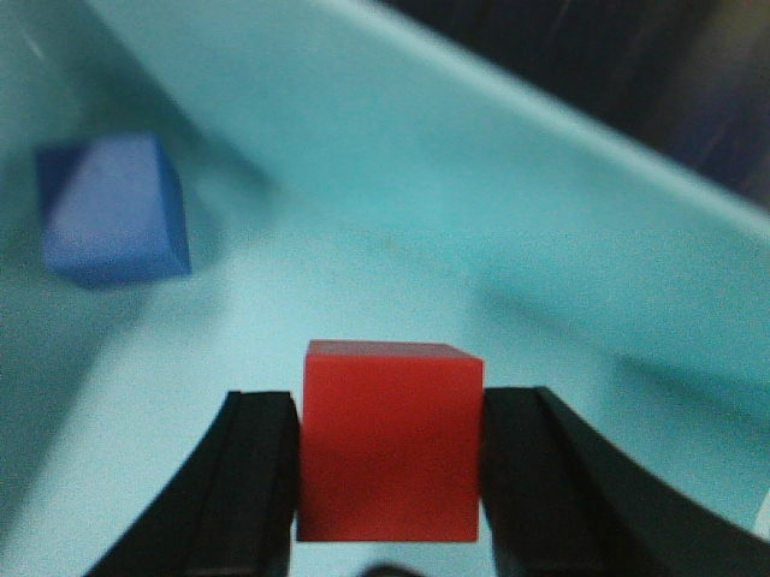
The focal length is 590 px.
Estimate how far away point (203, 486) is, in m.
0.08
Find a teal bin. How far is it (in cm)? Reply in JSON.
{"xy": [386, 189], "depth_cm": 19.4}
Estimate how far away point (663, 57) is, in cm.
27.2
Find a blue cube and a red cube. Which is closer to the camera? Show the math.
Blue cube: pixel (111, 191), depth ≈ 18.2 cm
Red cube: pixel (391, 409), depth ≈ 10.1 cm
Compare the depths: 10.1 < 18.2
Closer: red cube
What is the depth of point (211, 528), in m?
0.07
